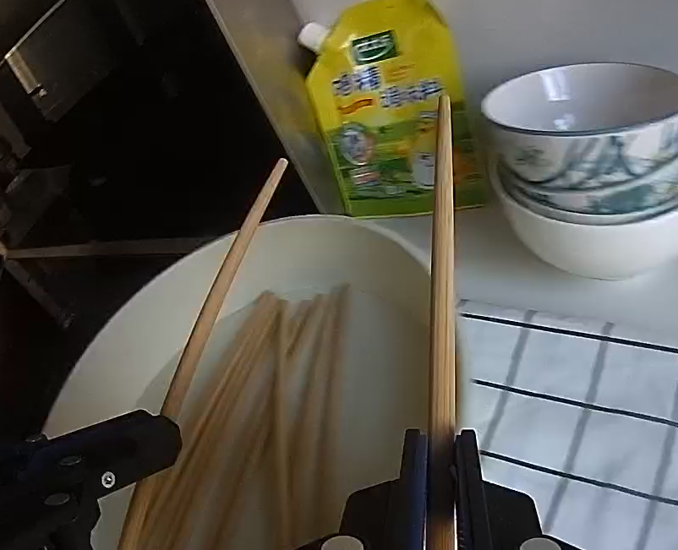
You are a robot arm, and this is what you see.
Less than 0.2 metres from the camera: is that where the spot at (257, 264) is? No
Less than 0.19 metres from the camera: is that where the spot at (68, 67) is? No
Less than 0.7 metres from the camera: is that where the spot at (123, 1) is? Yes
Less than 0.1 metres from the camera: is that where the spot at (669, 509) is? No
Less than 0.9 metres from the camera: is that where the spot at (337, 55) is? Yes
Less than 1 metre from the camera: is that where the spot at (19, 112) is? Yes
